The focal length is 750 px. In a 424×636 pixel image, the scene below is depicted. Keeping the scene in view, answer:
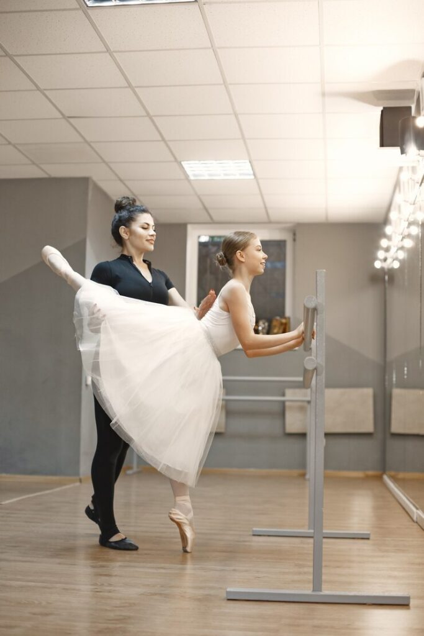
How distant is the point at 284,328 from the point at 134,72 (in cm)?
376

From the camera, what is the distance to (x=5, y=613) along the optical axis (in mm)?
2031

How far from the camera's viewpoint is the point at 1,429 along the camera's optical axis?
6.16m

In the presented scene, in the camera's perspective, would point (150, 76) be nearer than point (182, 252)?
Yes

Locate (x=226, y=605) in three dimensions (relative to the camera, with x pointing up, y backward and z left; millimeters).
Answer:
(-833, -2174, -43)

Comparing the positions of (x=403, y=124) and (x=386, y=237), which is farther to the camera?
(x=386, y=237)

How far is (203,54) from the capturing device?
406 centimetres

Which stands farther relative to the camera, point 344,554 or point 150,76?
point 150,76

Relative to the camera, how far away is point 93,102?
4.76m

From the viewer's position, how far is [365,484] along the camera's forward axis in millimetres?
6508

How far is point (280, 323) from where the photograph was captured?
7570 mm

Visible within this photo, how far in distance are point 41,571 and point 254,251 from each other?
1.39 meters

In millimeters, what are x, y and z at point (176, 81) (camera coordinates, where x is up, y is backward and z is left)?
(1392, -4414, 208)

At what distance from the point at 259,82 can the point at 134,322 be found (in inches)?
84.2

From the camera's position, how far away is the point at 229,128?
5156 millimetres

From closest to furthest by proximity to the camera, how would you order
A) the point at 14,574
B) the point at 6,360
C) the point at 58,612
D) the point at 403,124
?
the point at 58,612
the point at 14,574
the point at 403,124
the point at 6,360

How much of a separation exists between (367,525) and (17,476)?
3162 millimetres

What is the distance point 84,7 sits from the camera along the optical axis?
361 cm

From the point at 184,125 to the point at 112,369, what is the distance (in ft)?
9.06

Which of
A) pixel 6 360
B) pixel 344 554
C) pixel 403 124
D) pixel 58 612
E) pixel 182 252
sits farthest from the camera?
pixel 182 252

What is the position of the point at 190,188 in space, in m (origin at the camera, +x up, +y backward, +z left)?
(1.15, -6.64, 0.19)

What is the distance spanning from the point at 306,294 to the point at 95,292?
4655mm

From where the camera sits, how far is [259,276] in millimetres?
7781
